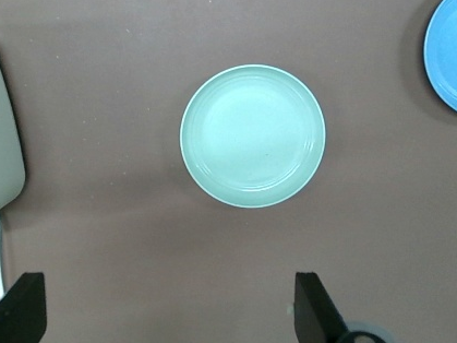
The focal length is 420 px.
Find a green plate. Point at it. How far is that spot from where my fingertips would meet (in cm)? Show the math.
Where the fingertips would meet: at (172, 280), depth ≈ 16.4 cm
Green plate: at (253, 135), depth ≈ 60.0 cm
Forward = object depth - fingertip depth = 60.0 - 16.4 = 43.6 cm
Right of the fingertips ≈ 8.8 cm
Down from the fingertips ≈ -4.0 cm
Straight-line distance = √(forward² + right² + down²) = √(43.6² + 8.8² + (-4.0)²) = 44.7 cm
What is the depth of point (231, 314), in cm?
63.9
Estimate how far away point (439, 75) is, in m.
0.58
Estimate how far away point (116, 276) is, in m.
0.63
